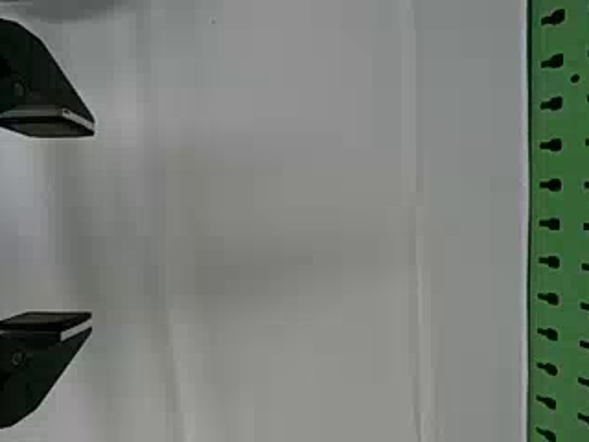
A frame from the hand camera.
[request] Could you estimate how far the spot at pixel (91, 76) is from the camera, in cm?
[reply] 27.0
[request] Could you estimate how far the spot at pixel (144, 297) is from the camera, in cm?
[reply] 30.3
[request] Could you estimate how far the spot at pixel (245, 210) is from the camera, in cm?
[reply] 34.0
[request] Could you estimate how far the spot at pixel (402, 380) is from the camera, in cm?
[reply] 46.0
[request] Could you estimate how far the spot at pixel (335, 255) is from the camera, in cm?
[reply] 39.4
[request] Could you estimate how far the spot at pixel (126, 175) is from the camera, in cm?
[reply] 28.7
